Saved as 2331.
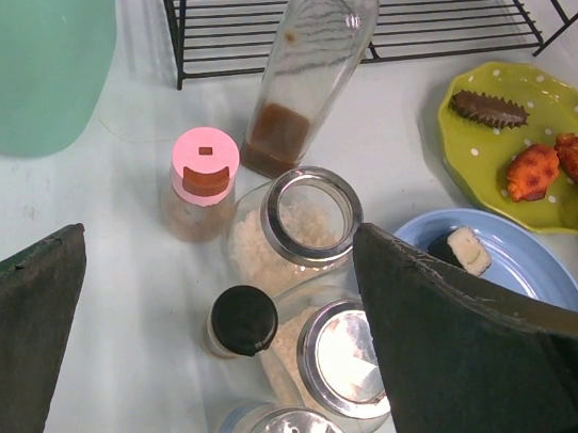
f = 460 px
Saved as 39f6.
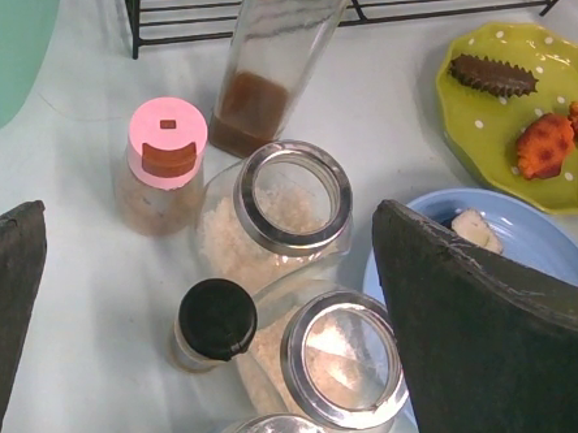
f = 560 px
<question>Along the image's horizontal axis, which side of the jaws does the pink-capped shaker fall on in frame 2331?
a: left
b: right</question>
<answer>a: left</answer>
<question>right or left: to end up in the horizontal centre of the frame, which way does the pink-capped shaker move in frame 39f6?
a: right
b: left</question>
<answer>a: right</answer>
